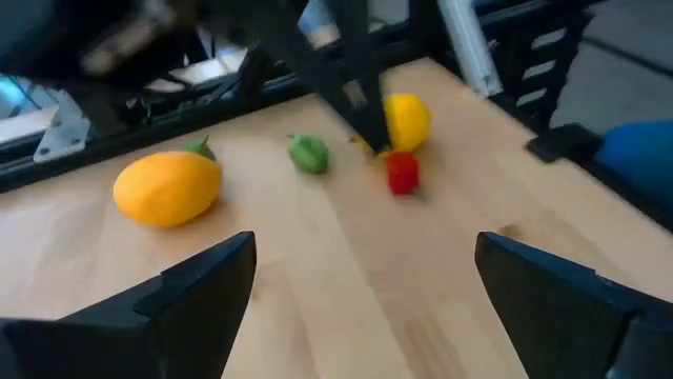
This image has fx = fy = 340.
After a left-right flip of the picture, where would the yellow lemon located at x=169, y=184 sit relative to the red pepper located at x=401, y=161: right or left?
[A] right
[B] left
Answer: A
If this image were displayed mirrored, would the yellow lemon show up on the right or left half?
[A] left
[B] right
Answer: B
